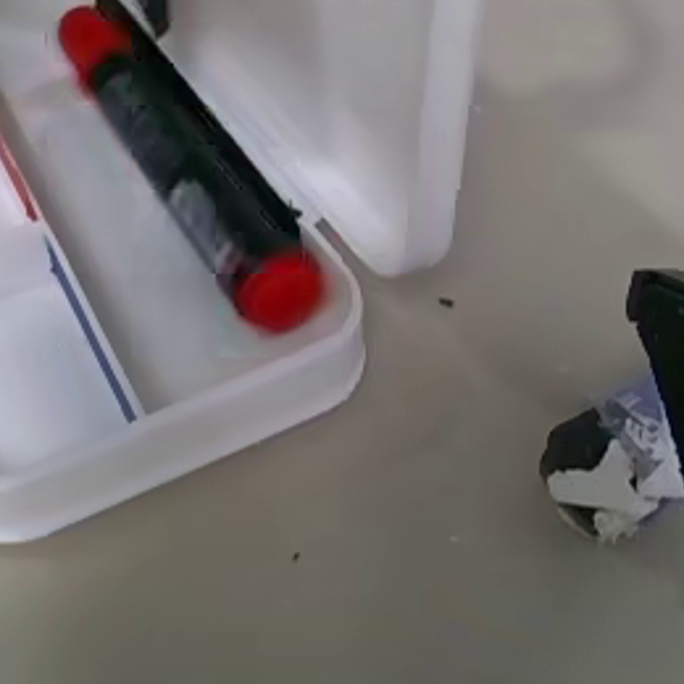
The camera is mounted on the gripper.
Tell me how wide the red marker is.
1.9 centimetres
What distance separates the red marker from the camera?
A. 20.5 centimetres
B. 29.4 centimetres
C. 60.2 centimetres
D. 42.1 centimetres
A. 20.5 centimetres
